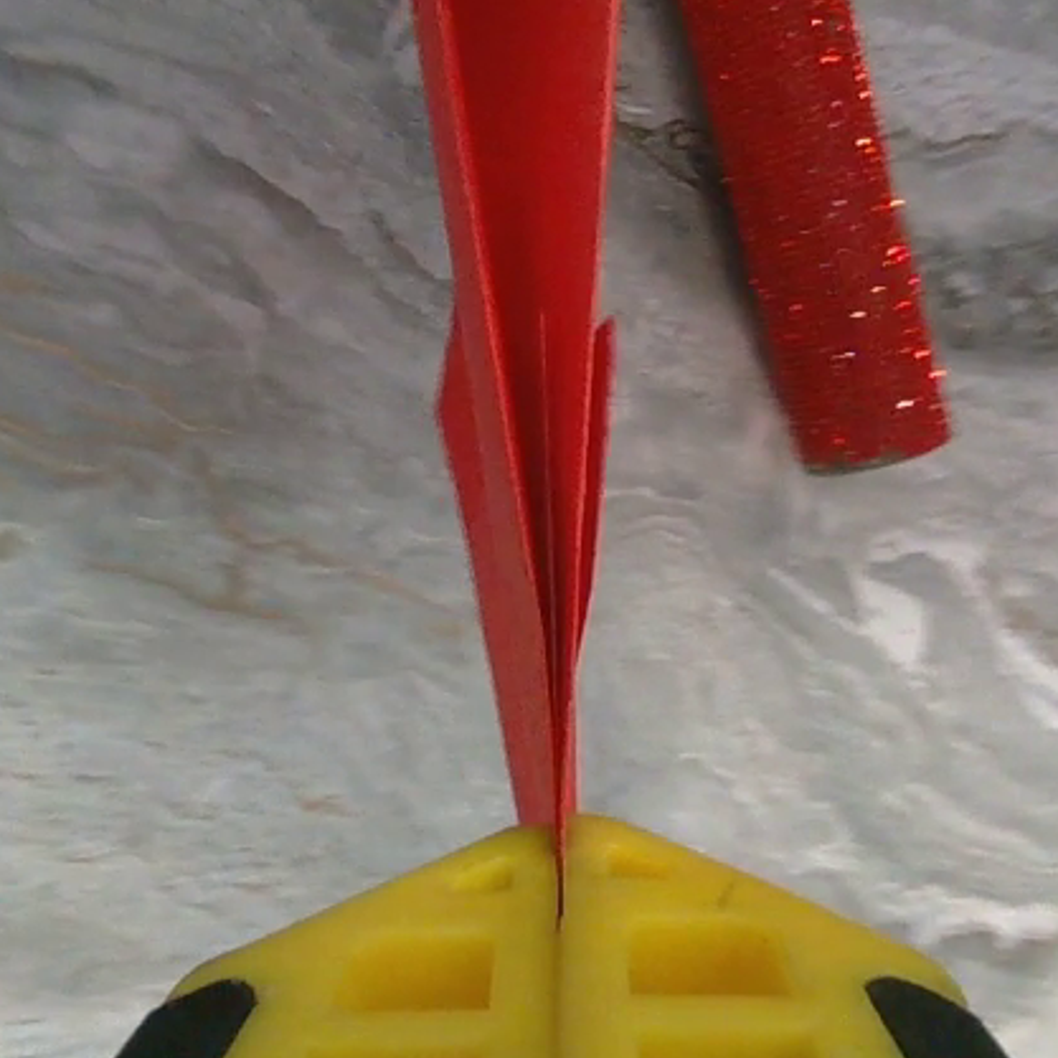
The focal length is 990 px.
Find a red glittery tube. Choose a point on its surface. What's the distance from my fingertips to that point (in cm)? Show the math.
Where the fingertips would meet: pixel (560, 873), depth ≈ 9.3 cm
Red glittery tube: pixel (803, 171), depth ≈ 23.8 cm
Forward = object depth − fingertip depth = 23.8 − 9.3 = 14.5 cm
Right of the fingertips ≈ 6.0 cm
Down from the fingertips ≈ -11.4 cm
Distance = √(forward² + right² + down²) = √(14.5² + 6.0² + (-11.4)²) = 19.4 cm
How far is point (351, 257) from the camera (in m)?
0.228
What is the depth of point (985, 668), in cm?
30.4
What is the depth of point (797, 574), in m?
0.276
